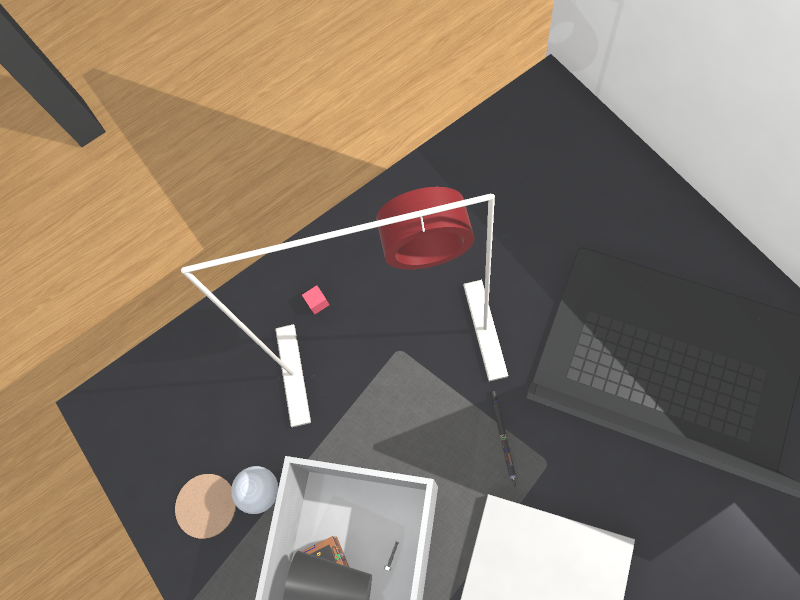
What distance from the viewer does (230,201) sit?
6.622 ft

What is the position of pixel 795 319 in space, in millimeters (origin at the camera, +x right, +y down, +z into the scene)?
(585, 29, 1033)

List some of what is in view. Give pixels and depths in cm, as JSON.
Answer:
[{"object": "coaster", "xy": [205, 506], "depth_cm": 103.6}]

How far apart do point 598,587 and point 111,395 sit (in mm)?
782

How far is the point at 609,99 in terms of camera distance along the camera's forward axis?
118.0 centimetres

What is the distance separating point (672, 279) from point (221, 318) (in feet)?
2.345

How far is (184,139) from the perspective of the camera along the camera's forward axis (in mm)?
2106

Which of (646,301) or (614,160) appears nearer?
(646,301)

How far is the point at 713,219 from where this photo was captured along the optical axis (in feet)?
3.645

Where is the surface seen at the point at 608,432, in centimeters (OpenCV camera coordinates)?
(30.4, 19.3, 101.8)

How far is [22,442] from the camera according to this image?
6.028 feet

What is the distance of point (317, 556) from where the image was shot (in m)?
0.960

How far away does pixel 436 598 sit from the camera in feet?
3.169

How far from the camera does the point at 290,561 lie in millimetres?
993

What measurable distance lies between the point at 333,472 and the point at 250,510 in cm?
13.1

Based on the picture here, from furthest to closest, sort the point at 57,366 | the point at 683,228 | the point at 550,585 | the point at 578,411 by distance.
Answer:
the point at 57,366 → the point at 683,228 → the point at 550,585 → the point at 578,411

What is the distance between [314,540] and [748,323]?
713 mm

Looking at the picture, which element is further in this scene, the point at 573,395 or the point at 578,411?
the point at 573,395
